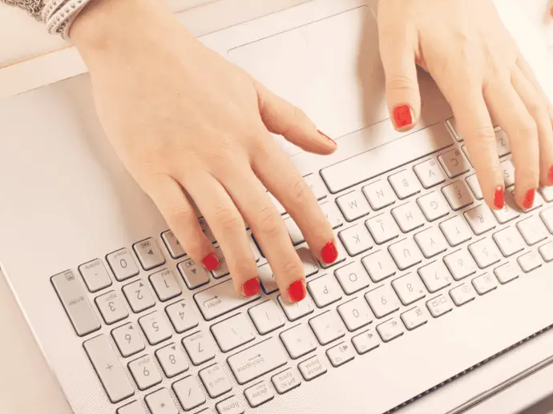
Q1. What's the physical length of the space bar?
A: 87 mm B: 188 mm C: 19 mm D: 40 mm
A1. A

Q2. Can you estimate how wide the laptop touchpad actually is?
A: 67 mm B: 109 mm C: 175 mm
A2. B

